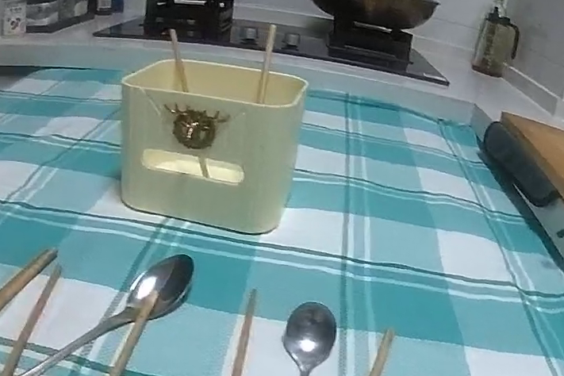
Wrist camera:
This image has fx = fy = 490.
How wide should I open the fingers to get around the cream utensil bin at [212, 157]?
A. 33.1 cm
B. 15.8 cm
B
